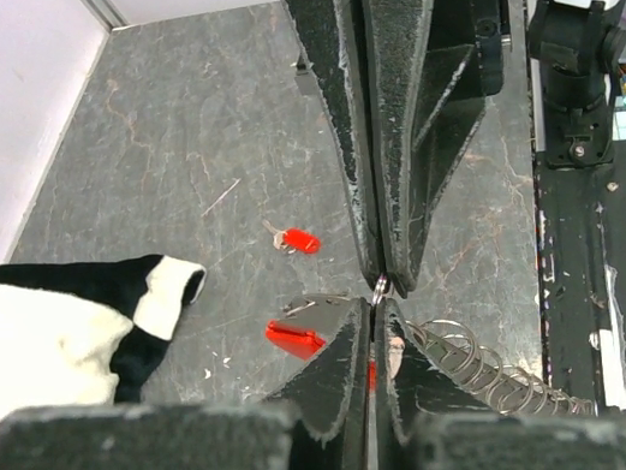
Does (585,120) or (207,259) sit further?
(207,259)

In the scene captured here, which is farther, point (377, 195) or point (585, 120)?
point (585, 120)

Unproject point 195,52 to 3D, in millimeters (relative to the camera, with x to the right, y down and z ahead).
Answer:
(-185, -292, 864)

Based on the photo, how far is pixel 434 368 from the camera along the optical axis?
91 mm

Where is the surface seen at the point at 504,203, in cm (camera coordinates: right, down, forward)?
(21.1, -3.4, 55.1)

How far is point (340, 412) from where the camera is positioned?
7.2 centimetres

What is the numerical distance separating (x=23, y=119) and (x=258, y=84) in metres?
0.36

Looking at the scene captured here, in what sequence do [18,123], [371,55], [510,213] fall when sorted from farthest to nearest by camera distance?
[18,123] → [510,213] → [371,55]

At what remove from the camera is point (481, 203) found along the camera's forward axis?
1.839ft

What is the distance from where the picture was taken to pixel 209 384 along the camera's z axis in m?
0.57

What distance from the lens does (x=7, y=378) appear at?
48.4 centimetres

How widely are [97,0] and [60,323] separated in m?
0.68

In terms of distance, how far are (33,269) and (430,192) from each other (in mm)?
509

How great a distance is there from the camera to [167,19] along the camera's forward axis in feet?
3.06

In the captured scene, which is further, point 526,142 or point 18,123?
point 18,123

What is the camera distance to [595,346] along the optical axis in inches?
17.73

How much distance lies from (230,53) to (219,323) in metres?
0.45

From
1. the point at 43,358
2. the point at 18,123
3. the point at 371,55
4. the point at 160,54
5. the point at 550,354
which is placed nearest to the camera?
the point at 371,55

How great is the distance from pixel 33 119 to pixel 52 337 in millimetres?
475

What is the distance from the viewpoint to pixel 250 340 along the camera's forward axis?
58.1cm

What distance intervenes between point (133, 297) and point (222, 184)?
0.19 meters

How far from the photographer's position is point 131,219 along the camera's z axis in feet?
2.40

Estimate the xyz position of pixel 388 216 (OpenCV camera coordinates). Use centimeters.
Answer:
(2.0, -0.5, 13.4)
